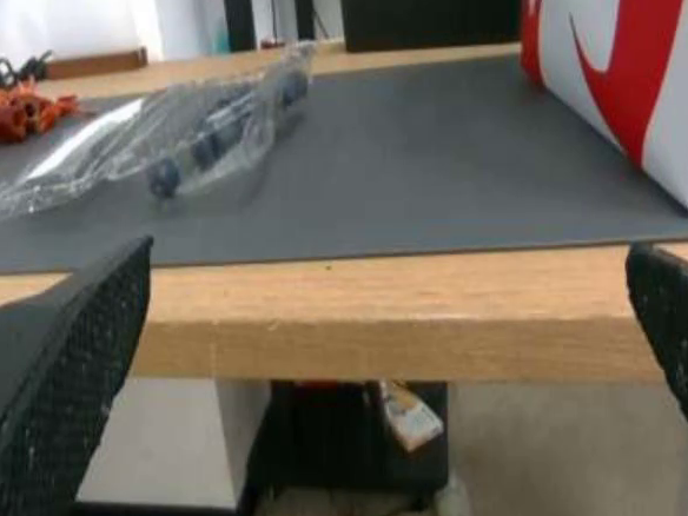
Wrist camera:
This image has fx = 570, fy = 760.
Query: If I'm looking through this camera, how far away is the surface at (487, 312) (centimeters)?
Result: It's 21.6cm away.
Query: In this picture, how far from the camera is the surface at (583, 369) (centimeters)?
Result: 21.2cm.
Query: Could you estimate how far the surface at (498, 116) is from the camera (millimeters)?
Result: Its depth is about 421mm.
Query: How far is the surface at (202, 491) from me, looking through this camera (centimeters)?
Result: Estimated at 118.2cm.
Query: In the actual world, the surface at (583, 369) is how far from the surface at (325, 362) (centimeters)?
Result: I get 9.8cm.
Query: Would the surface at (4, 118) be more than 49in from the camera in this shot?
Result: nope
